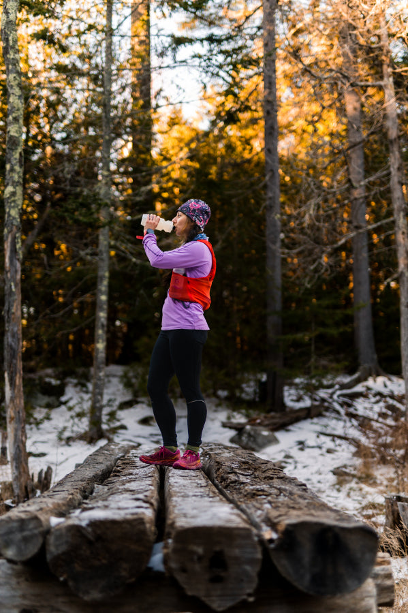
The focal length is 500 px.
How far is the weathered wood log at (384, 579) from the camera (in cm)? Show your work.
Opposite edges: (378, 552), (387, 606)
Physical size: about 26.3 cm
Apparent size = sqrt((387 - 378)^2 + (606 - 552)^2) = 55 px
Depth = focal length * physical size / apparent size = 500 * 26.3 / 55 = 239.1 cm
